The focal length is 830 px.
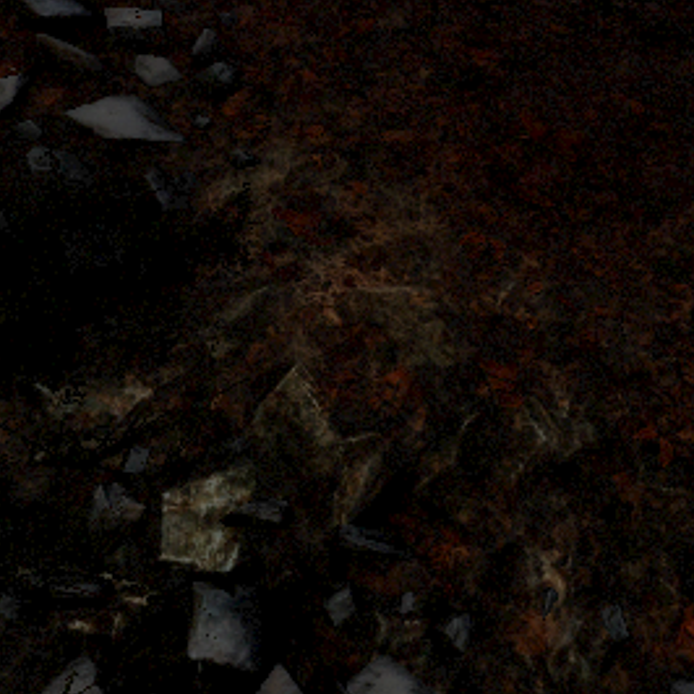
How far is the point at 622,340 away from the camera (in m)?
1.74

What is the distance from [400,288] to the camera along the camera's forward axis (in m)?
1.78

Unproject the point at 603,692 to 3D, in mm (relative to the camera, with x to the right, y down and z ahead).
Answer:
(420, 545, 1376)

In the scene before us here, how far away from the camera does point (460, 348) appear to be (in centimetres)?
171

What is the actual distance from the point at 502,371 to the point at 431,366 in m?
0.14

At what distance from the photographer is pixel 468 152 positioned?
77.2 inches

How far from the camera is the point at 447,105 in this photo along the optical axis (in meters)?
2.11

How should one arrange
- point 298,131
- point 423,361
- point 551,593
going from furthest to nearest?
point 298,131 → point 423,361 → point 551,593

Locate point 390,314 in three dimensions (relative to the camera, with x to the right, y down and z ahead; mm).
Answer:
(98, -73, 1744)

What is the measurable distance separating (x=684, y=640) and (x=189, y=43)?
178 centimetres

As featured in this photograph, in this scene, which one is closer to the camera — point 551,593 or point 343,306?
point 551,593

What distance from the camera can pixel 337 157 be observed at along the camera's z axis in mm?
1981

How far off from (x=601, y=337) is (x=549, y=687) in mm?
693

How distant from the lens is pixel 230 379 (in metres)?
1.65

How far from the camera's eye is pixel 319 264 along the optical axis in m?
1.80

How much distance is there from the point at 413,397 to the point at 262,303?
365mm

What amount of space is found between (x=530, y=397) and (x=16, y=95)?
135cm

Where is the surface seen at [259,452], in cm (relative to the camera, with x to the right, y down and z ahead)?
(-14, 18, 157)

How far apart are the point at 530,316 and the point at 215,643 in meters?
0.83

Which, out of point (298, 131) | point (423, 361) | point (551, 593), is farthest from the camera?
point (298, 131)

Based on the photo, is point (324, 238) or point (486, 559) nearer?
point (486, 559)

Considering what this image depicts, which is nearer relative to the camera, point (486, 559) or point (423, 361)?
point (486, 559)

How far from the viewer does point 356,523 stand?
59.4 inches
